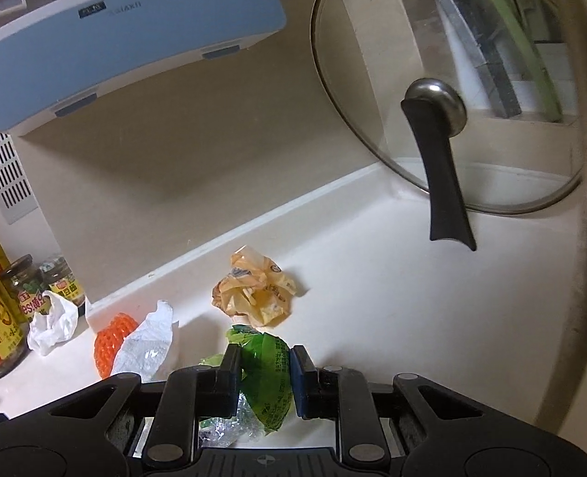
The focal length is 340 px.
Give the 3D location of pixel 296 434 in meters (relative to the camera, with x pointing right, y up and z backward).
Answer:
(0.004, -0.114, -0.178)

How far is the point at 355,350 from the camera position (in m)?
0.257

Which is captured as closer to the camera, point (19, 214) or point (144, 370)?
point (144, 370)

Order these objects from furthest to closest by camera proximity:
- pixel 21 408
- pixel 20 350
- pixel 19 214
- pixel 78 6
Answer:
pixel 19 214 → pixel 20 350 → pixel 21 408 → pixel 78 6

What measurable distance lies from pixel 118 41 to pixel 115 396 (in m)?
0.291

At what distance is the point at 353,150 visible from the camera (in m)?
0.484

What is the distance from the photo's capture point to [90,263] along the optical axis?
12.92 inches

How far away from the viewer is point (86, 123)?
298 millimetres

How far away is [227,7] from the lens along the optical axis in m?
0.280

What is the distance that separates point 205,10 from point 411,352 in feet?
1.144

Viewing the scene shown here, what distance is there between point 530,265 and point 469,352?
0.426 ft

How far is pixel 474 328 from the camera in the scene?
0.771 ft

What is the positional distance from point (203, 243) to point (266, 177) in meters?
0.111

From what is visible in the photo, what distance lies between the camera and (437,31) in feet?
1.174

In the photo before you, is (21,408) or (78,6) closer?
(78,6)

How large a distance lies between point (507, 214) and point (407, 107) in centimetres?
19.3

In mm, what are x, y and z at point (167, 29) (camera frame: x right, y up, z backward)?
(-109, 194, -257)

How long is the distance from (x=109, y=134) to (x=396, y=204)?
392mm

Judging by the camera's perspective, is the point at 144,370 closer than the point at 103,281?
Yes

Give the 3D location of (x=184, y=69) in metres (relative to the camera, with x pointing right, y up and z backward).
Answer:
(-0.117, 0.193, -0.341)

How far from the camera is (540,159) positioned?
31.4cm

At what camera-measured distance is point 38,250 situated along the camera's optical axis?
0.470 metres

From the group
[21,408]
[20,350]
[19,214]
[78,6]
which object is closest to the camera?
[78,6]
